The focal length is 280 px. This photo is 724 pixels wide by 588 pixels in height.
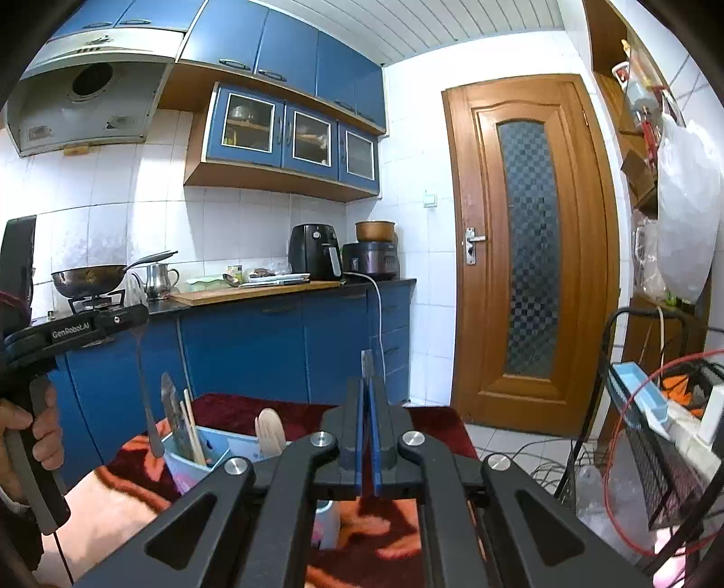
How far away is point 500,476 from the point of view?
0.059 m

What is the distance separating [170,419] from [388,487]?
0.973ft

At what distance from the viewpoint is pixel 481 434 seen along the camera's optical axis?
50.56 inches

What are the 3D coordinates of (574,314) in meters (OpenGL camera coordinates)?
(0.983, 0.000, -1.017)

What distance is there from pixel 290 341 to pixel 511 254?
3.455 feet

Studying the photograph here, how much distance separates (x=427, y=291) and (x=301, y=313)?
0.809 m

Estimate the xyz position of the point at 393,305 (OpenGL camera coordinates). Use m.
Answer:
(0.166, 0.044, -1.492)

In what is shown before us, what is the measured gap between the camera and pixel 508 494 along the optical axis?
0.171 ft

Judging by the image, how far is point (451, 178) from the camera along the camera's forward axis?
52.31 inches

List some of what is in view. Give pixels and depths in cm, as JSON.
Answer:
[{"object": "wooden door", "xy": [530, 253], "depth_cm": 110.9}, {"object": "red patterned cloth", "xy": [305, 417], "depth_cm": 49.1}]

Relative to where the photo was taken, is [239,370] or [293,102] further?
[293,102]

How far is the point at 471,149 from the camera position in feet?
3.757

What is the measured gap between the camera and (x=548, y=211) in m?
1.016

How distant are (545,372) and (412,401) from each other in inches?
34.57

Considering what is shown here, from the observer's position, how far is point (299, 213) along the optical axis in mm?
1548

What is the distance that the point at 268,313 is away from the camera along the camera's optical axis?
913mm

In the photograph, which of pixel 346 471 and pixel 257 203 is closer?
pixel 346 471
